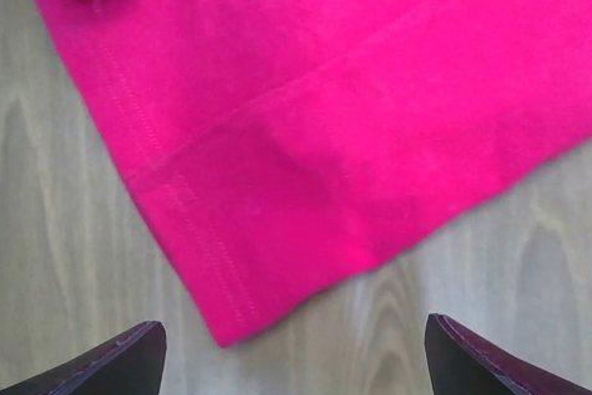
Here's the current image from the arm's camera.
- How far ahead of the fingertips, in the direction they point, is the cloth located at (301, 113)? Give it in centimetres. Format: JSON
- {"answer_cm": 10.9}
